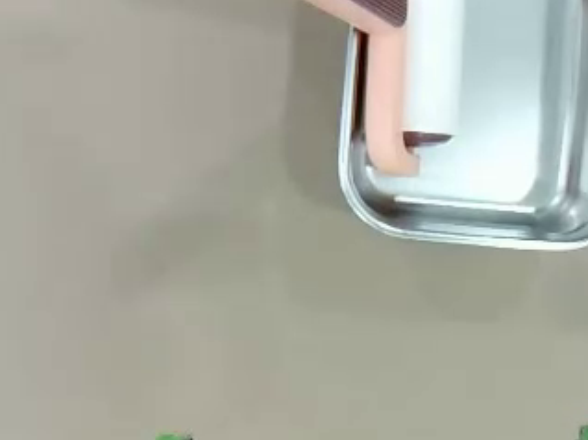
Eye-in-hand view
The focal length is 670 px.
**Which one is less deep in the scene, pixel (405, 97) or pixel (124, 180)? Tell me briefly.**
Of pixel (405, 97) and pixel (124, 180), the one in front from the camera's view is pixel (405, 97).

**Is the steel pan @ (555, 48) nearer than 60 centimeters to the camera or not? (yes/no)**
Yes.

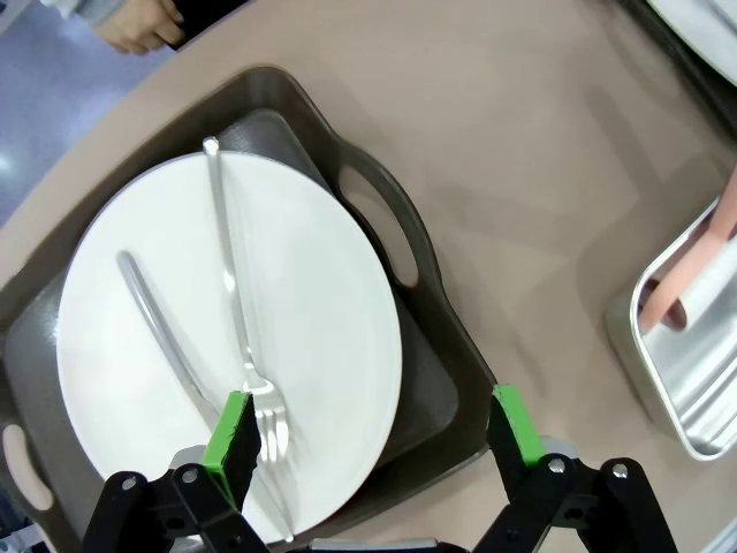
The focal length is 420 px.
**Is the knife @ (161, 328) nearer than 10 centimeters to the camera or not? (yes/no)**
No.

